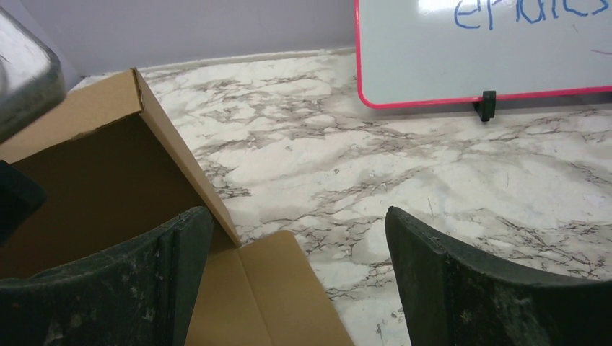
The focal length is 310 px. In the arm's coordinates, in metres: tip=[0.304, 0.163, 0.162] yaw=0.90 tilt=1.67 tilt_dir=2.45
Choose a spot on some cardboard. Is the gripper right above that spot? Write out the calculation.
Cardboard: at (102, 151)
Where the gripper would land: (342, 327)
Error right in the image ≈ -0.147 m
Error up in the image ≈ 0.081 m
Image right, in the arm's axes = (cos(yaw), sin(yaw)) = (cos(0.90), sin(0.90)) = (0.622, 0.783)
Image up, in the arm's axes = (-sin(yaw), cos(yaw)) = (-0.783, 0.622)
Move = error right * image right + error up * image up = -0.147 * (0.622, 0.783) + 0.081 * (-0.783, 0.622) = (-0.155, -0.065) m
Target = tip + move = (0.304, 0.163) + (-0.155, -0.065) = (0.149, 0.098) m
Distance to move = sqrt((-0.155)^2 + (-0.065)^2) = 0.168 m
Lined up (within 0.02 m)? 0.168 >= 0.02, so no
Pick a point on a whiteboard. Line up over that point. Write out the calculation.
Whiteboard: at (444, 50)
Where the gripper would land: (342, 327)
Error right in the image ≈ 0.156 m
Error up in the image ≈ 0.277 m
Image right, in the arm's axes = (cos(yaw), sin(yaw)) = (cos(0.90), sin(0.90)) = (0.622, 0.783)
Image up, in the arm's axes = (-sin(yaw), cos(yaw)) = (-0.783, 0.622)
Move = error right * image right + error up * image up = 0.156 * (0.622, 0.783) + 0.277 * (-0.783, 0.622) = (-0.120, 0.294) m
Target = tip + move = (0.304, 0.163) + (-0.120, 0.294) = (0.184, 0.457) m
Distance to move = sqrt((-0.120)^2 + 0.294^2) = 0.318 m
Lined up already (within 0.02 m)? 0.318 >= 0.02, so no
